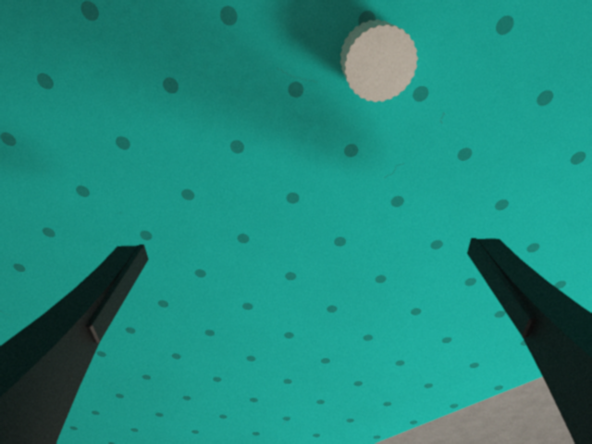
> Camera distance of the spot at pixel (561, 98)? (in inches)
5
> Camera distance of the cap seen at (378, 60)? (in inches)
4
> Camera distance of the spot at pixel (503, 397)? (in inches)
63
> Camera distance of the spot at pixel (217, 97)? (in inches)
5
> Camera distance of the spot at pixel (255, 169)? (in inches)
5
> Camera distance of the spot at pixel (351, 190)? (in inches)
5
